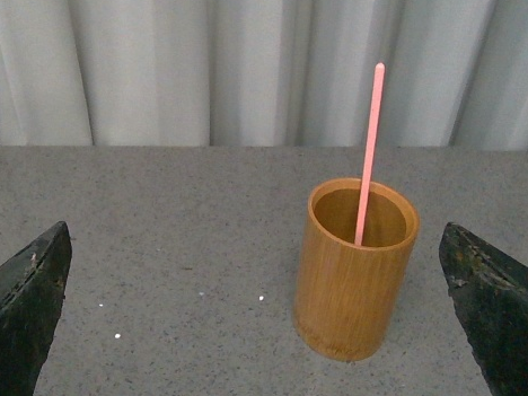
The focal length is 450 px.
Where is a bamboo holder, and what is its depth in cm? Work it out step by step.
Location: (349, 282)
Endpoints: (301, 253), (399, 284)
Size in the image = √((399 - 301)² + (284 - 253)²) = 103 px
Real size ≈ 7.4 cm
Distance from the camera = focal length · real size / size in the image = 450 · 7.4 / 103 = 32.3 cm
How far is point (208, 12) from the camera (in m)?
0.590
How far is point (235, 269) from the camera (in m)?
0.455
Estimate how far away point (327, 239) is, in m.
0.318
